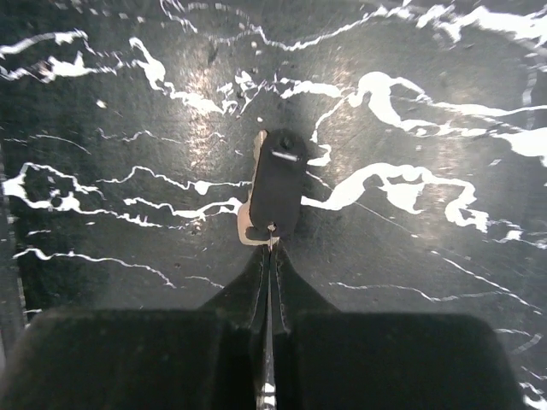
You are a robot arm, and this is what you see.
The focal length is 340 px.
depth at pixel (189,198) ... 16.7 cm
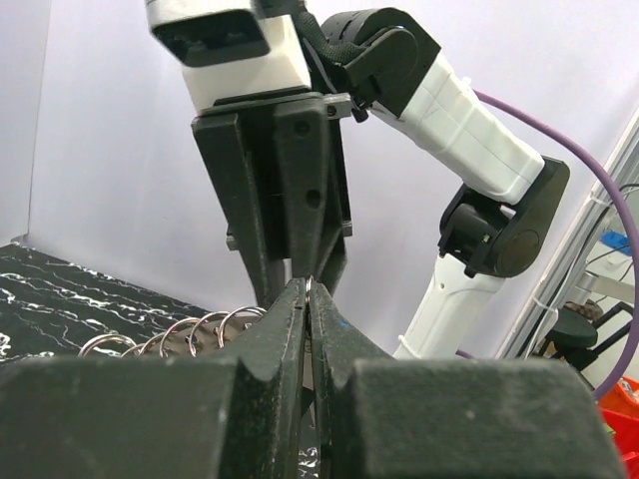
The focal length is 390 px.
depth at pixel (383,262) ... 76.4 cm
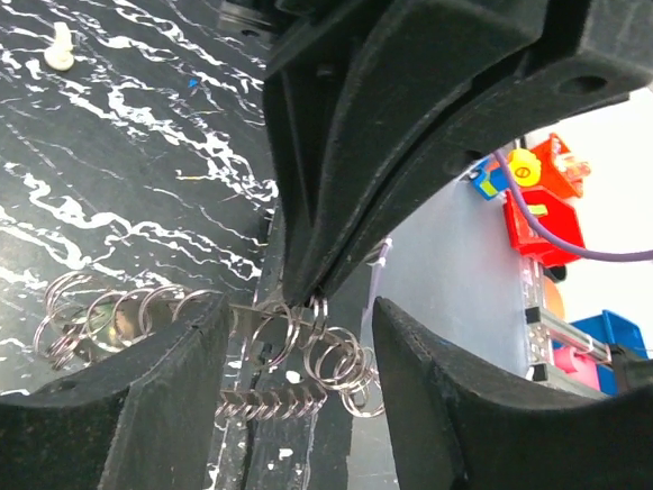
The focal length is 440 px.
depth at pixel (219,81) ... 55.9 cm
